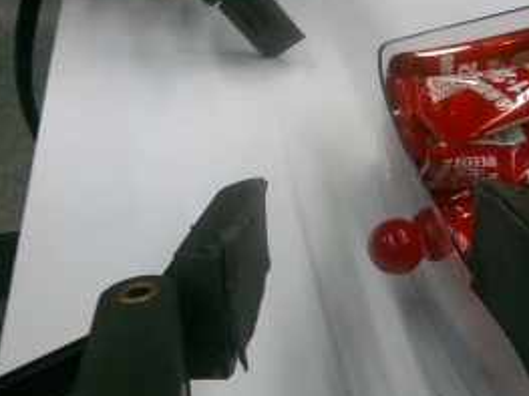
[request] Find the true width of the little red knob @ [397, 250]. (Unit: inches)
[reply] 0.7
